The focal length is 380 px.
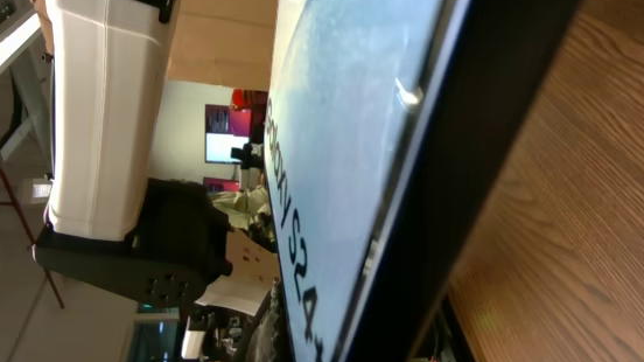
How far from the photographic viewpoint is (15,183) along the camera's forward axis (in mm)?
3438

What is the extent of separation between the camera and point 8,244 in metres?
3.614

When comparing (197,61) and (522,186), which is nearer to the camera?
(522,186)

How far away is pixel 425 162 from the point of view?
0.033 meters

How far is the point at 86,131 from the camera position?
0.716ft

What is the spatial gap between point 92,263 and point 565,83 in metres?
0.434

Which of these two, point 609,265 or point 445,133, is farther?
point 609,265

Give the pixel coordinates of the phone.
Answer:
(341, 139)

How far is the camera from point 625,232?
0.297 meters

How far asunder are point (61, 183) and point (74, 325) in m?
4.673

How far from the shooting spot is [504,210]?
0.427 meters

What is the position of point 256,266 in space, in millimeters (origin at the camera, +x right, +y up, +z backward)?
(-62, -81, -358)

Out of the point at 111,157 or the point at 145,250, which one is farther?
the point at 145,250

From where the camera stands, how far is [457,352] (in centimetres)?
47.4

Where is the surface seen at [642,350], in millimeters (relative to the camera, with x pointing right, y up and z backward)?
(234, -124, -282)

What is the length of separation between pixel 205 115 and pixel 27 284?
9.022 feet

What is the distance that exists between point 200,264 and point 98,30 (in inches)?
7.35

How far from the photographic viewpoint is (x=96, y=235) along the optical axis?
0.873 ft
